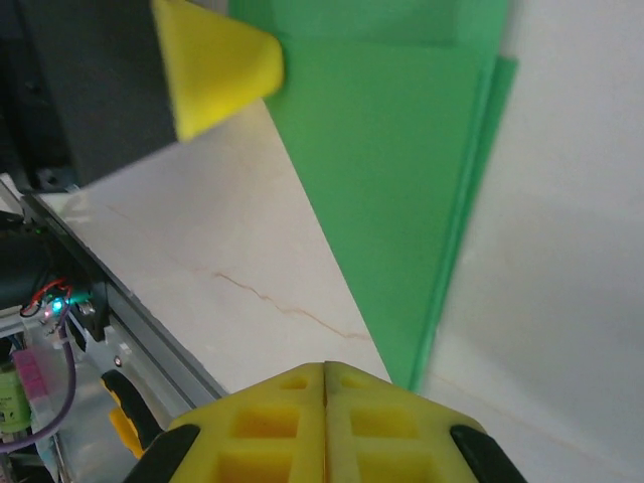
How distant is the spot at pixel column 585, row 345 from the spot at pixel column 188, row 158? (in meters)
I'd say 0.163 m.

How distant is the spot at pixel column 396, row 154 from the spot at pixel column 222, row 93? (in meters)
I'd say 0.052 m.

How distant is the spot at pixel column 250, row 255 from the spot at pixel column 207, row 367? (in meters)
I'd say 0.089 m.

